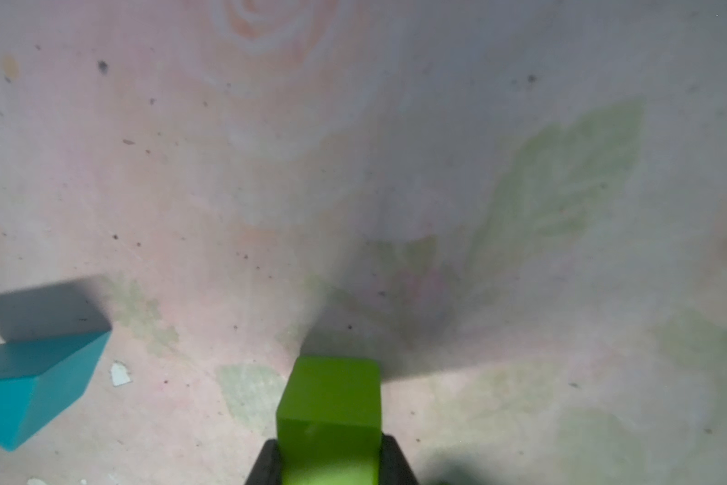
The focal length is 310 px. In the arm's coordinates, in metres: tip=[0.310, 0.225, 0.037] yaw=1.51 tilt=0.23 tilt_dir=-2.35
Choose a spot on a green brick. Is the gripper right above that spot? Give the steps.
Green brick: at (329, 413)
Going straight down, the gripper lands at: (322, 446)
Offset right in the image ≈ 0.003 m
Offset up in the image ≈ 0.016 m
Image right, in the arm's axes = (cos(yaw), sin(yaw)) = (cos(1.51), sin(1.51)) = (0.061, 0.998)
Image up, in the arm's axes = (-sin(yaw), cos(yaw)) = (-0.998, 0.061)
Move = offset right · image right + offset up · image up = 0.003 · (0.061, 0.998) + 0.016 · (-0.998, 0.061) = (-0.016, 0.004) m
New position = tip + move = (0.310, 0.225) + (-0.016, 0.004) = (0.294, 0.229) m
Length of the move = √((-0.016)² + 0.004²) = 0.016 m
Lined up (within 0.02 m)? 0.016 < 0.02, so yes
